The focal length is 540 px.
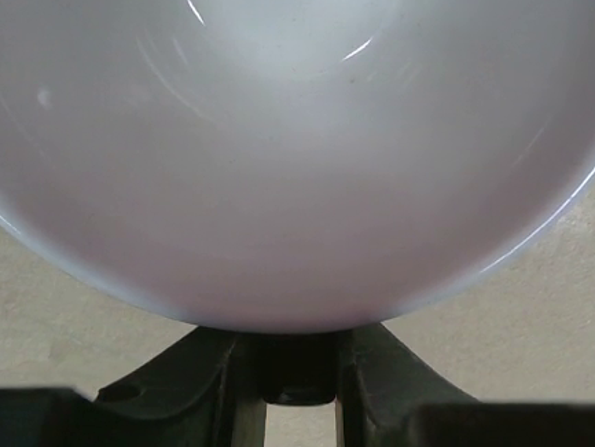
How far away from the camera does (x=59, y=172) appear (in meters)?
0.10

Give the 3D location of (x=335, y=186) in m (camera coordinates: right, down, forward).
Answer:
(0.009, -0.008, 0.117)

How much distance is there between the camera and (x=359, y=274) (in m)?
0.10

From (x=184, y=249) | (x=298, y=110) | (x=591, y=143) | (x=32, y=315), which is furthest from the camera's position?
(x=32, y=315)

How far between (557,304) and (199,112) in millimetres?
138

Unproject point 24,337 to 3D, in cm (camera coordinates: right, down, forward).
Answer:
(-9.6, 4.0, 19.6)

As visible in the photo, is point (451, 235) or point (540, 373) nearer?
point (451, 235)

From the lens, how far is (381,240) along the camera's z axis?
0.10 meters

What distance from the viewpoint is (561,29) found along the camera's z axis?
93 millimetres

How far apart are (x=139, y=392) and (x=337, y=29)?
0.325ft

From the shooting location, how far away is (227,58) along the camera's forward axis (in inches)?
5.24

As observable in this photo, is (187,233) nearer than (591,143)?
No

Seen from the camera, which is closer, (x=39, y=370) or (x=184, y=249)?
(x=184, y=249)

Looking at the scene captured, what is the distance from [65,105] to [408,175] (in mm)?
71

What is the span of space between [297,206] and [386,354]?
0.125 ft

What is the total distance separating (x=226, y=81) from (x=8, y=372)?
14.2 centimetres

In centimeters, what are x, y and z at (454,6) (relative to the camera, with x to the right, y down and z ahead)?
(3.5, -4.9, 11.5)

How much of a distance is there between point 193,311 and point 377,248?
0.119 feet

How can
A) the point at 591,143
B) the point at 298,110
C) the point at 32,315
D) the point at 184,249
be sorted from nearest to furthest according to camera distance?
the point at 591,143
the point at 184,249
the point at 298,110
the point at 32,315

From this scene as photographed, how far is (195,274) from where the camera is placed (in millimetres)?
101

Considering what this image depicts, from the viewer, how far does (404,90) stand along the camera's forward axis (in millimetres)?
122

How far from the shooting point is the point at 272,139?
0.12 meters

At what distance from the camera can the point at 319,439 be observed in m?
0.21
